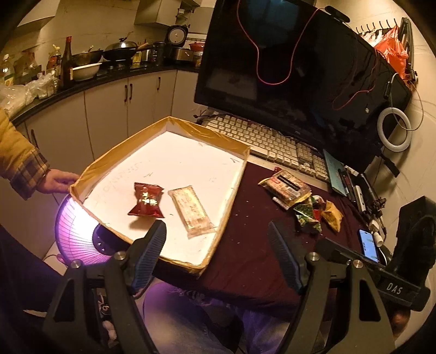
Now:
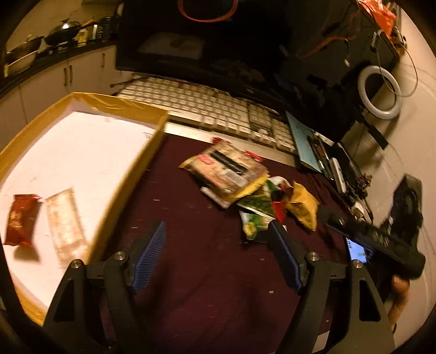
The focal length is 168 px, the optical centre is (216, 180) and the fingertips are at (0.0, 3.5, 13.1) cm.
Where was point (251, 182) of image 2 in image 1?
[302, 195]
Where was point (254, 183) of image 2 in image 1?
[304, 196]
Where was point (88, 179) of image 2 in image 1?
[201, 183]
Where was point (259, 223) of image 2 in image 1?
[306, 219]
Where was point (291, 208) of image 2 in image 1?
[324, 215]
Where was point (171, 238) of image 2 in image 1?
[255, 225]
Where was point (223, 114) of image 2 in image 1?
[281, 150]
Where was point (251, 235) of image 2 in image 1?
[302, 226]
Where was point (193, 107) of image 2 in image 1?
[260, 143]
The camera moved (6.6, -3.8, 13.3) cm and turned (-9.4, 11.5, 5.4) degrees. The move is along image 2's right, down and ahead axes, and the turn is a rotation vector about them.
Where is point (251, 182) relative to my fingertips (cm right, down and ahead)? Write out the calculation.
In image 1: (302, 195)
Lens distortion: too large to triangulate
Depth ≈ 20.2 cm
Right of the camera ≈ 4.4 cm
Down from the camera ≈ 0.2 cm
Offset = (right, down, depth) − fingertips = (4.4, 0.2, 20.2) − (0.0, 3.5, 13.1) = (4.4, -3.3, 7.1) cm
Between the fingers? no
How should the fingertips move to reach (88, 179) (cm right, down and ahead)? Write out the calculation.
In image 1: (201, 183)
Lens distortion: too large to triangulate
Depth ≈ 16.5 cm
Right of the camera ≈ -15.8 cm
Down from the camera ≈ -0.1 cm
Offset = (right, down, depth) − fingertips = (-15.8, -0.1, 16.5) − (0.0, 3.5, 13.1) = (-15.8, -3.6, 3.4) cm
Between the fingers? no
